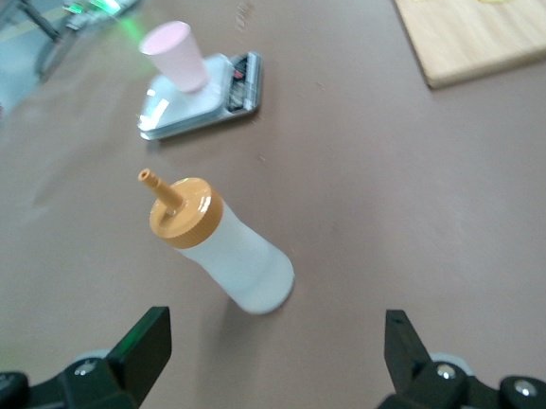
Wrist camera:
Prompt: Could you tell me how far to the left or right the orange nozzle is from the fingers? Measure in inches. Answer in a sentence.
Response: Centering the tool tip on the orange nozzle calls for a sideways translation of 3.5 in left.

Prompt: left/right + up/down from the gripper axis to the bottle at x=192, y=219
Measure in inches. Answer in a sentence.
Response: In the tool frame, pointing the fingers straight at the bottle at x=192, y=219 calls for a shift of 2.6 in left and 0.9 in up.

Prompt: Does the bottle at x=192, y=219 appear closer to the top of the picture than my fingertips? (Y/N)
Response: Y.

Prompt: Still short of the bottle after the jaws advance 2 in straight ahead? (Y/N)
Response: Y

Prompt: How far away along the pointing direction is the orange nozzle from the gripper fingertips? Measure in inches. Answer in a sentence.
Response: The forward offset of the orange nozzle from the gripper's fingertips along the gripper's axis is 3.8 in.

